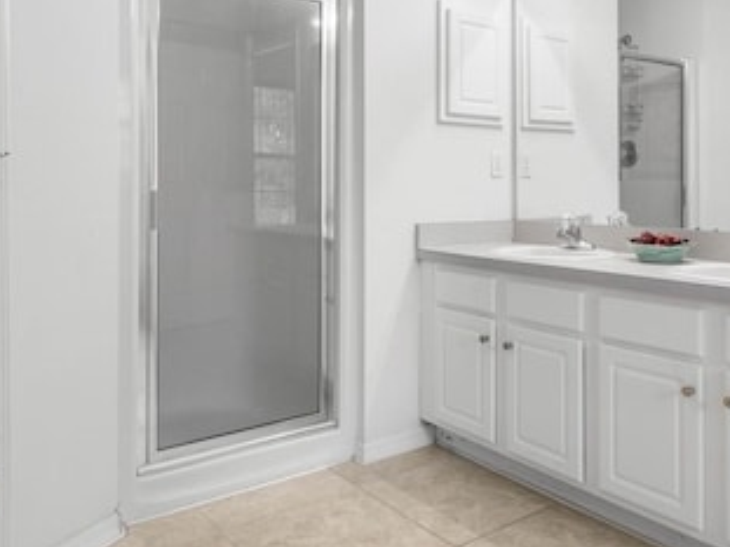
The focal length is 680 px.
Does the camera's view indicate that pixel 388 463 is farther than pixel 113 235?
Yes

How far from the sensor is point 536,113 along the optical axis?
2.83 m

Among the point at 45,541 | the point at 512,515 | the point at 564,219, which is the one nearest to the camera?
the point at 45,541

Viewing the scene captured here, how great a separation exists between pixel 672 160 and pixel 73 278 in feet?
6.54

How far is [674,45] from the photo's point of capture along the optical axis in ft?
7.62

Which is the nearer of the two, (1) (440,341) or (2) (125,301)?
(2) (125,301)

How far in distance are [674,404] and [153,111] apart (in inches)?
69.7

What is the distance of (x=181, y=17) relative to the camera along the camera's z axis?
7.23 ft

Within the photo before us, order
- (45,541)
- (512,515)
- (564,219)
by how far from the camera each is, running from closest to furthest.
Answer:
(45,541) < (512,515) < (564,219)

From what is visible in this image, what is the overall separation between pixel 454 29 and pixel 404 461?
172 cm

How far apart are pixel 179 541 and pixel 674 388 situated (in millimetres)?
1478

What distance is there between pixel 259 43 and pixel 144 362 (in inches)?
46.0

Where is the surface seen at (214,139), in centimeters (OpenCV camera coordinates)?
(-52, -47, 235)

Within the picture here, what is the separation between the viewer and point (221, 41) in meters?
2.31

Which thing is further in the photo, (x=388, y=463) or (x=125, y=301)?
(x=388, y=463)

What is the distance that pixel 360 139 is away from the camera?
8.38 ft

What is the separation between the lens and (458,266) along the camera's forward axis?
101 inches

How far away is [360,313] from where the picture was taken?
264cm

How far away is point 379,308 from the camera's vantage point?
2.67m

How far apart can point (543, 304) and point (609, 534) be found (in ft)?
2.30

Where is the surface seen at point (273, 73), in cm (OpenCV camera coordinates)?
(-34, -74, 246)

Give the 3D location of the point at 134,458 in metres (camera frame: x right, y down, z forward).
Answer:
(-0.71, 0.57, 2.23)

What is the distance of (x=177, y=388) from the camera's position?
7.77ft
